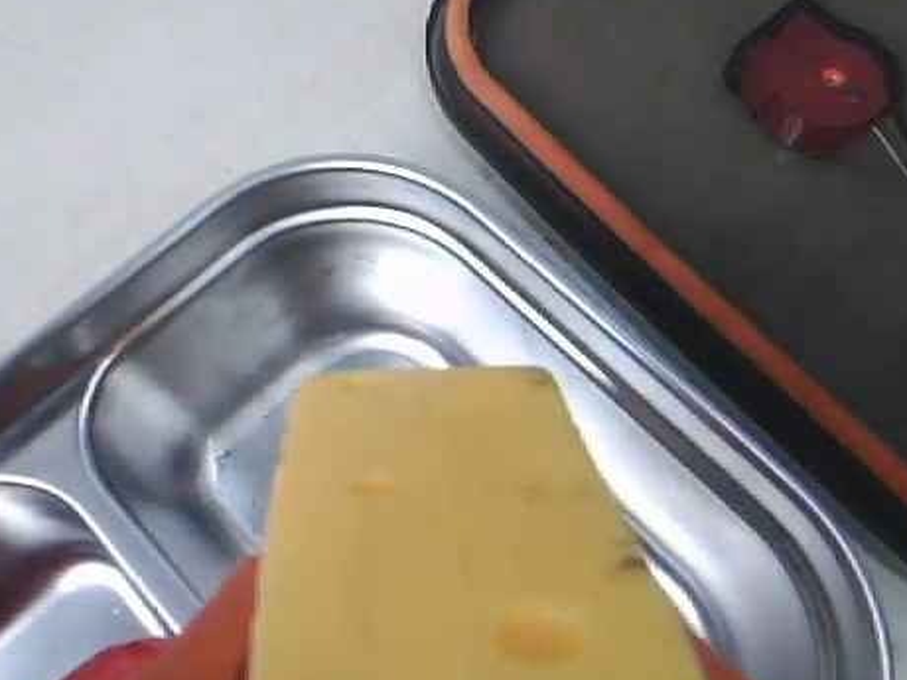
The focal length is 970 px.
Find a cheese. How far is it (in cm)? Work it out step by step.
Pixel: (462, 600)
Edges: (258, 573), (638, 550)
Span in pixels = sqrt((638 - 258)**2 + (573 - 550)**2) = 381 px
Actual span ~ 3.2 cm
Distance = focal length * actual span / span in pixels = 970 * 3.2 / 381 = 8.1 cm
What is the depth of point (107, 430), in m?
0.191
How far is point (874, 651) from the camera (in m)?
0.151
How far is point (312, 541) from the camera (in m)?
0.085
